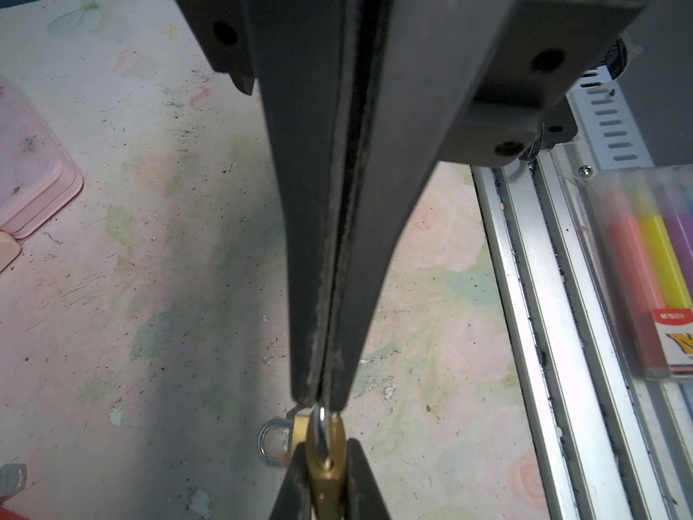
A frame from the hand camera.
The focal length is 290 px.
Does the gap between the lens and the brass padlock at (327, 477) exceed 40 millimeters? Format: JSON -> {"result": true}
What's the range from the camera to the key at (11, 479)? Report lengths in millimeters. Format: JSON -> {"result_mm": 196}
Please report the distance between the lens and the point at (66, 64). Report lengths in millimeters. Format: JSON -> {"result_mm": 367}
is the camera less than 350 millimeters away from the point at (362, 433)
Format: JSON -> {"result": true}
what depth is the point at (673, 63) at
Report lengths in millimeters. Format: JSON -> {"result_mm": 299}
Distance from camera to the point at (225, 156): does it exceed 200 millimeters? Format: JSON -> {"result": true}
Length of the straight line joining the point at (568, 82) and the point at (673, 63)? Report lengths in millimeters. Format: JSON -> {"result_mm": 338}
